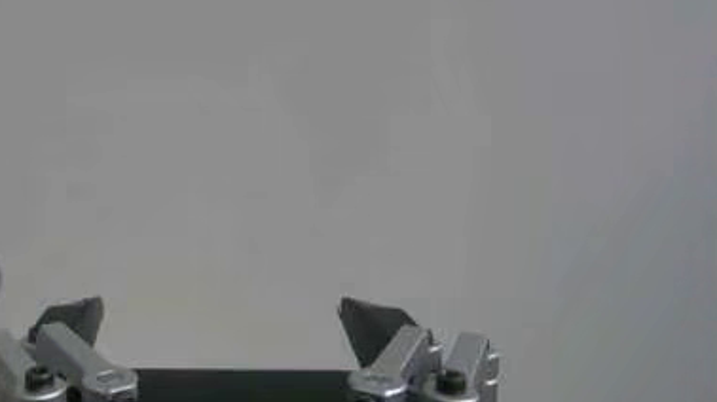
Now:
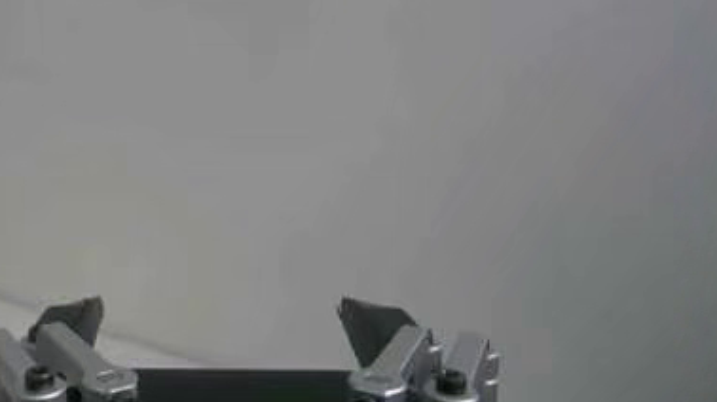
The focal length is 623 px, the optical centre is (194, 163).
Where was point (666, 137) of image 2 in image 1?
out of view
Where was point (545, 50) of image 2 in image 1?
[667, 183]
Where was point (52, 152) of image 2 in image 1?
[118, 284]
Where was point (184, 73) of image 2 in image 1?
[258, 203]
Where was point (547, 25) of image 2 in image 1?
[667, 156]
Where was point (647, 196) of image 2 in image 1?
out of view
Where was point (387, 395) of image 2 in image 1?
on the gripper
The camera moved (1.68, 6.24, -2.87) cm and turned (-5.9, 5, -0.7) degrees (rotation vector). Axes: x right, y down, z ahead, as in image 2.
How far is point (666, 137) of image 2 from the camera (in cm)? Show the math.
In image 1: out of view, so can't triangulate
Depth ~ 48.6 cm
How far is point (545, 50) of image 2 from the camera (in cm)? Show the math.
In image 1: (667, 183)
Lens distortion: small
With the camera's turn undone = (667, 183) rotated by (5.9, -5, 0.7) degrees = (587, 125)
Parallax in y = 125 - 50 = 75 px
Pixels from centre = 125 - 163 = -38 px
Depth = (focal length * move down - pixels from centre * move ahead) / parallax = (623 * 6.24 - (-38) * (-2.87)) / 75 = (3887.52 - 109.06) / 75 = 3778.46 / 75 = 50.4 cm
